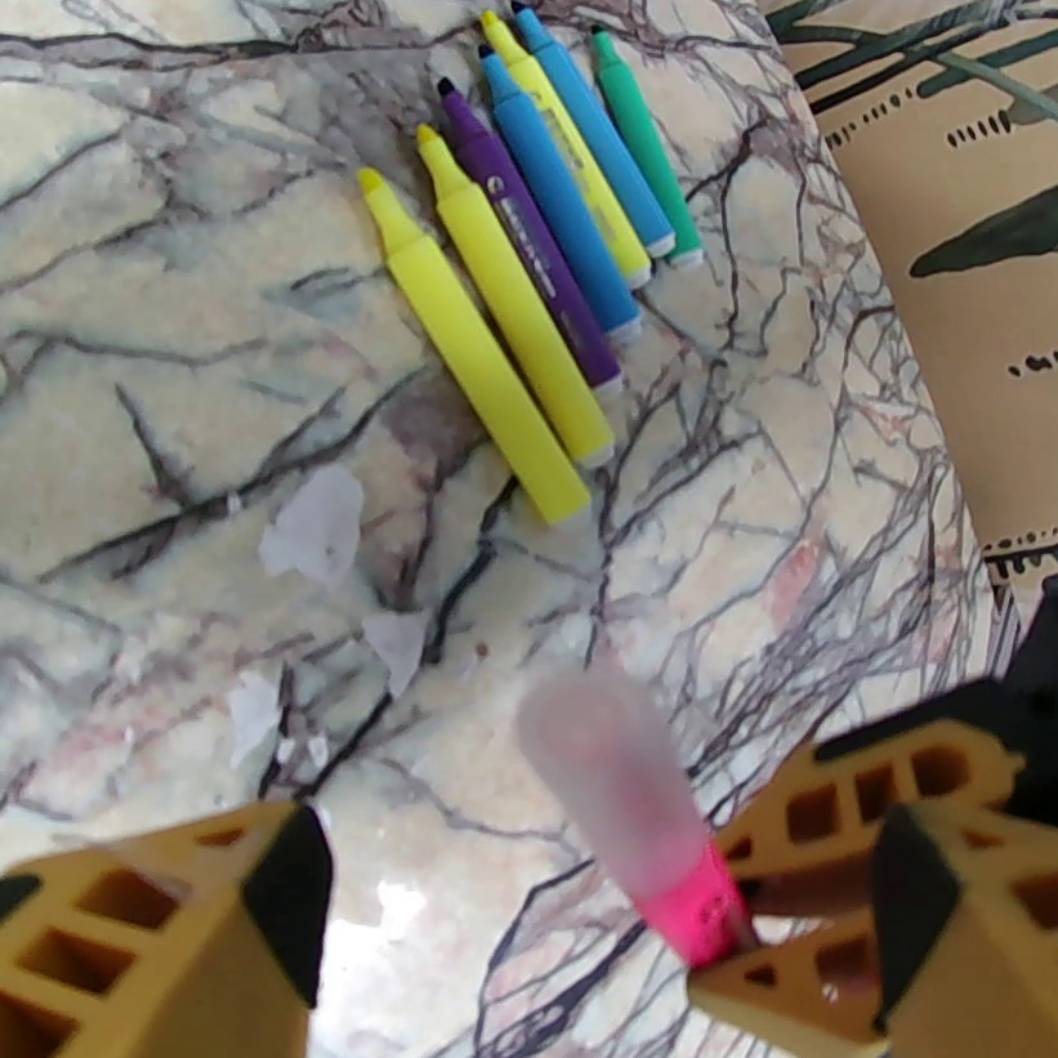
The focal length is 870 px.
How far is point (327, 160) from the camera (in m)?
0.235
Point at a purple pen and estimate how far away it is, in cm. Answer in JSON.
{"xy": [482, 155], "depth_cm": 27.3}
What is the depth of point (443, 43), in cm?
29.0
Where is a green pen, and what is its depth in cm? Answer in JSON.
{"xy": [625, 105], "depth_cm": 35.8}
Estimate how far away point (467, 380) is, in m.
0.246
